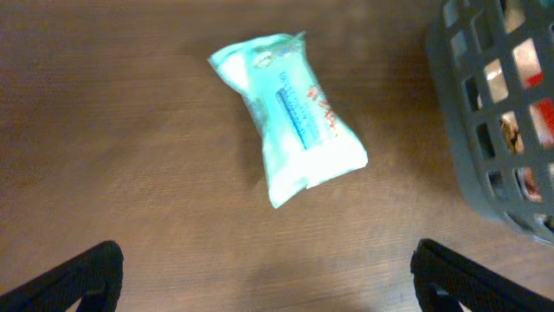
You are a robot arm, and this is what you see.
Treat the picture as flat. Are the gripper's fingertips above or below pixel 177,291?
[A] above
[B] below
[A] above
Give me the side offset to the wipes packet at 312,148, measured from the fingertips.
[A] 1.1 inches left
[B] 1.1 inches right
[B] 1.1 inches right
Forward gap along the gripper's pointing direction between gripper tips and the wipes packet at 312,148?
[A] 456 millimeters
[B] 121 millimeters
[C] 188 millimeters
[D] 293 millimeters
[B] 121 millimeters
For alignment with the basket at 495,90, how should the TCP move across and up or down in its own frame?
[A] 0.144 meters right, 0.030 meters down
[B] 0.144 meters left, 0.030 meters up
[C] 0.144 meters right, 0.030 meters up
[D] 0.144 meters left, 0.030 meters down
[C] 0.144 meters right, 0.030 meters up
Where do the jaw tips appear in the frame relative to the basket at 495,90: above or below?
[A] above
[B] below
[B] below
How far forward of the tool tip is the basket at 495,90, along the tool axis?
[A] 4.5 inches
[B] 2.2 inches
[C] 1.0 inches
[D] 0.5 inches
[A] 4.5 inches
